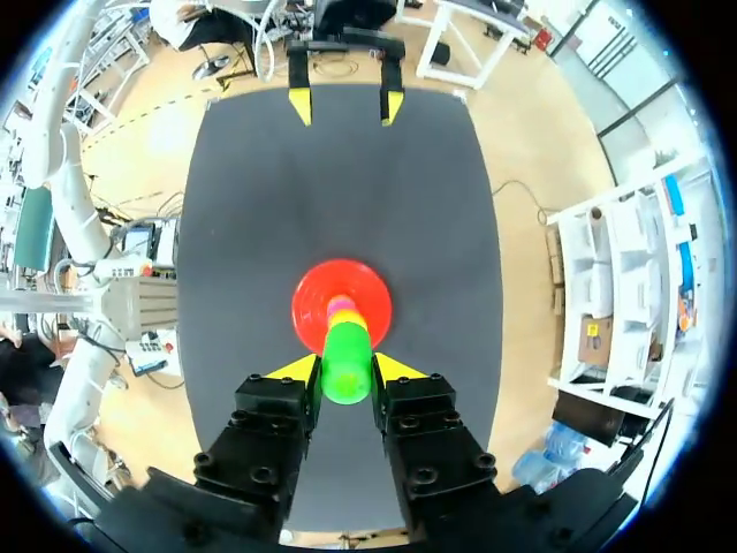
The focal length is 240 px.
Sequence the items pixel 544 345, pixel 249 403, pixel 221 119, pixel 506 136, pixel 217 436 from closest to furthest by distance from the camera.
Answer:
pixel 249 403 → pixel 217 436 → pixel 221 119 → pixel 544 345 → pixel 506 136

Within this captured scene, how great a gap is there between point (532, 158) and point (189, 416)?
2921 millimetres

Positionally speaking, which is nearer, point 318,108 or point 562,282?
point 318,108

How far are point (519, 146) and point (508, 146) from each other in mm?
132

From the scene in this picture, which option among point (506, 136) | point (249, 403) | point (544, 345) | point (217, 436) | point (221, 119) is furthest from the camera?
point (506, 136)

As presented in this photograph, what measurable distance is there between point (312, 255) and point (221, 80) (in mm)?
2069

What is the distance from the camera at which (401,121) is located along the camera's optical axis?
46.7 centimetres

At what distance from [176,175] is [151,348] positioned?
136.4 cm

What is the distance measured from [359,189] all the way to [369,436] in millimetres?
490

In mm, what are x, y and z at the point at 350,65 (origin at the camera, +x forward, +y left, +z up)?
(1394, 28, 1578)

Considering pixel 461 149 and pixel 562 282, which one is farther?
pixel 562 282

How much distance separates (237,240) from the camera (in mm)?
426

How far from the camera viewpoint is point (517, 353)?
1.14m

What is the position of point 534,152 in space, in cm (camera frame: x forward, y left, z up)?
(131.3, -137.2, 88.6)

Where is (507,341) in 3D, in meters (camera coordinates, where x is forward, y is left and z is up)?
(1.150, -0.874, -0.415)

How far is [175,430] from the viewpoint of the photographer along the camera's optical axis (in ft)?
3.32

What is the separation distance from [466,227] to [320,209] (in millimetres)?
294

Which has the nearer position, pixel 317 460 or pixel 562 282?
pixel 317 460

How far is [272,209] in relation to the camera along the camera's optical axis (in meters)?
0.43

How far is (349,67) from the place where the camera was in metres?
1.39

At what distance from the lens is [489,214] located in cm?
46.3

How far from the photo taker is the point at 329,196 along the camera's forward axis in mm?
443

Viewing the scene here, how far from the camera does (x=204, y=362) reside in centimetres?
39.9
